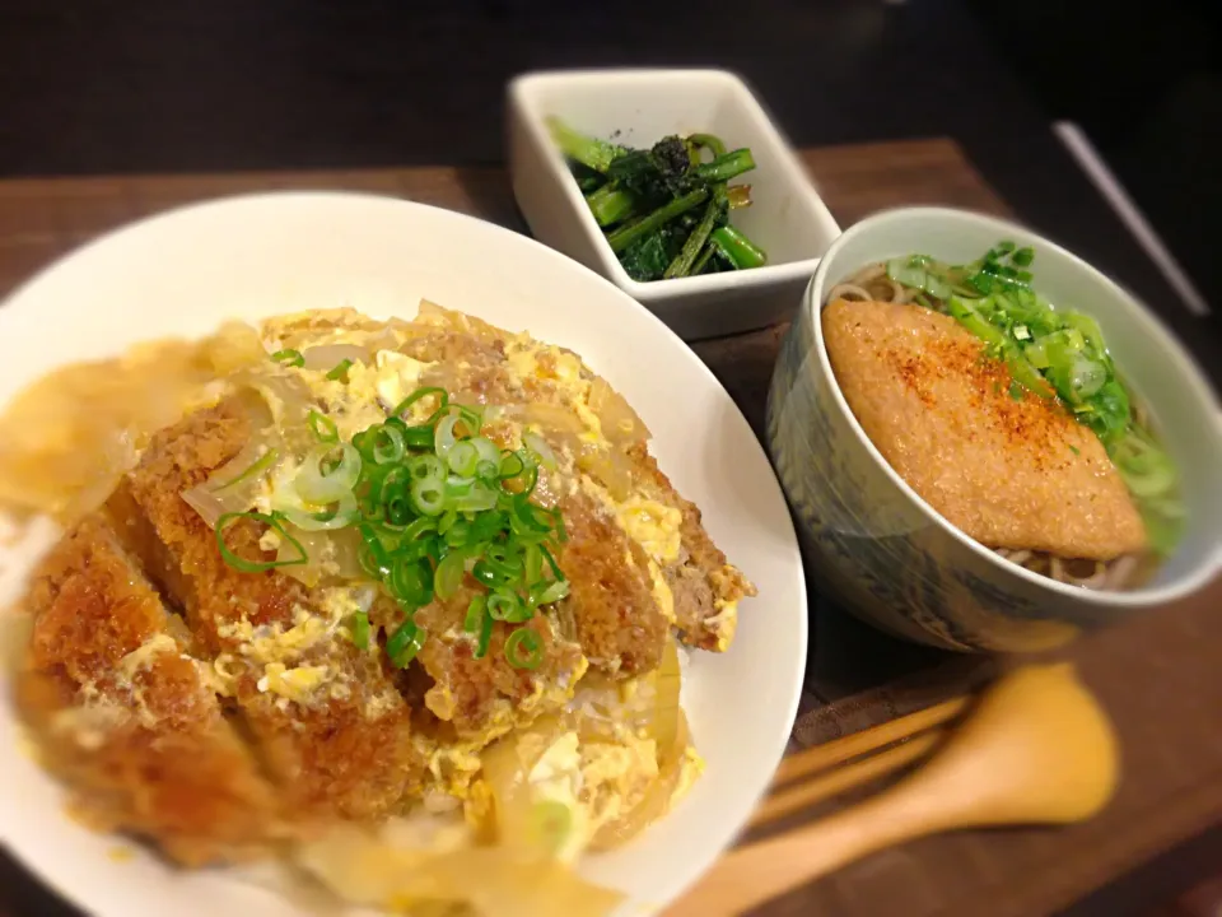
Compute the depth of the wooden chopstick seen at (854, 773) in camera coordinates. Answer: 0.277 m.
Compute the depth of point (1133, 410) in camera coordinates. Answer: 0.301 m.
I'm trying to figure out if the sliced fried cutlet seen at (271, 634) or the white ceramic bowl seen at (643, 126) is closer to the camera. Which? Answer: The sliced fried cutlet.
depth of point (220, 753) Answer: 0.229 m.
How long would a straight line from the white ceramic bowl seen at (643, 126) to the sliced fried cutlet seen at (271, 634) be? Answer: 0.207 m.
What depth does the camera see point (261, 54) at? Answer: 0.349 m.
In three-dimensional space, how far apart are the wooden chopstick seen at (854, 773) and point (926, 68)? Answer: 0.288 m.
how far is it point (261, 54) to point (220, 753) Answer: 0.216 m.
